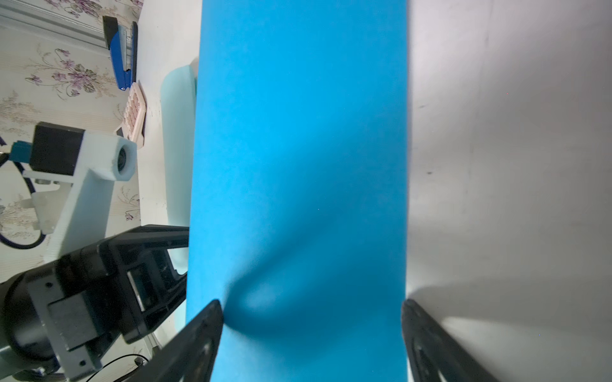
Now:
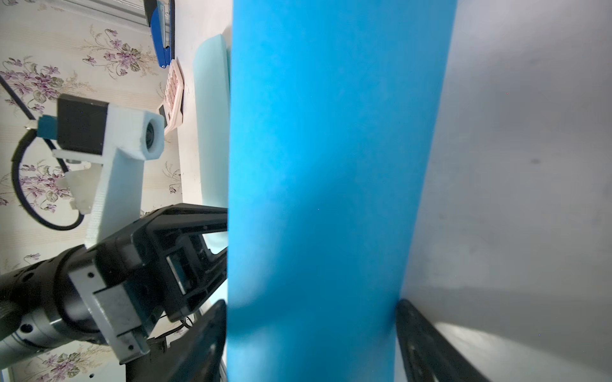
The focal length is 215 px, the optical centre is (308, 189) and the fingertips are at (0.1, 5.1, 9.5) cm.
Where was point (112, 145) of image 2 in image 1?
[84, 166]
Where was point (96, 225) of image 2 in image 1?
[59, 241]
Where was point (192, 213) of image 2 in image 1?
[156, 231]
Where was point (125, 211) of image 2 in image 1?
[90, 230]
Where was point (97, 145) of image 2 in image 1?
[69, 166]
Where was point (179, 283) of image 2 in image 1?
[139, 299]
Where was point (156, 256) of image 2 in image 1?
[116, 270]
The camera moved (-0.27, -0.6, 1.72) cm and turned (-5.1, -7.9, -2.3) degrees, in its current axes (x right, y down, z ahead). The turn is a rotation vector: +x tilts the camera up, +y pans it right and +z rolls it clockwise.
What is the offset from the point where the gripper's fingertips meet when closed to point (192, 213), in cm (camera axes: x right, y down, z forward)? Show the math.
Same point in image 1: (156, 231)
Lens distortion: small
With the camera's turn undone = (156, 231) rotated by (5.1, 7.9, 2.3) degrees = (197, 204)
Shift in y = 204 - 213 = -9 px, too small to triangulate
Depth by eye ≈ 17.0 cm
Right of the camera = (x - centre x) * depth / focal length = (192 - 308) * 17.0 / 215 = -9.2 cm
Down from the camera = (y - centre y) * depth / focal length = (213 - 189) * 17.0 / 215 = 1.9 cm
From the fingertips = (right, down, depth) - fingertips = (-9.2, 1.9, 17.0) - (0.1, 5.1, 9.5) = (-9.3, -3.2, 7.5) cm
If I closed now, would that point be between the fingertips? no
